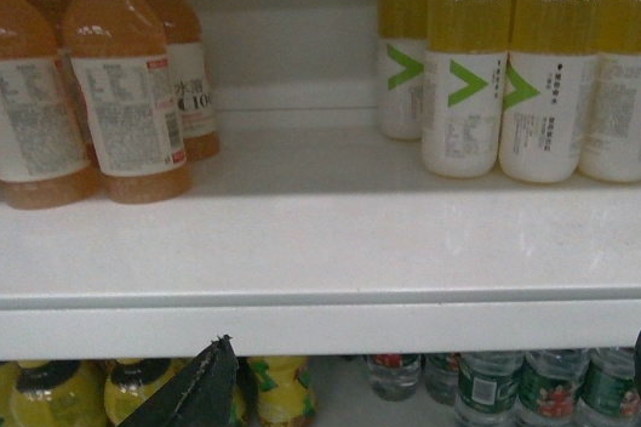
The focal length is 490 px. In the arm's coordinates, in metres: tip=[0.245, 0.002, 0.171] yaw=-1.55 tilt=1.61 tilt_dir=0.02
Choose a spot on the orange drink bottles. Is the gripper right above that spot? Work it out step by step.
Orange drink bottles: pixel (124, 81)
Spot straight below the gripper: below the picture
Offset right in the picture ~ -0.189 m
Offset up in the picture ~ 0.274 m
Picture right, in the arm's axes = (cos(yaw), sin(yaw)) = (cos(-1.55), sin(-1.55)) = (0.021, -1.000)
Picture up, in the arm's axes = (-sin(yaw), cos(yaw)) = (1.000, 0.021)
Move = offset right * picture right + offset up * picture up = -0.189 * (0.021, -1.000) + 0.274 * (1.000, 0.021) = (0.270, 0.195) m
Target = tip + move = (0.245, 0.002) + (0.270, 0.195) = (0.515, 0.197) m
Distance to move = sqrt(0.270**2 + 0.195**2) = 0.333 m
Lined up (within 0.02 m)? 0.333 >= 0.02, so no
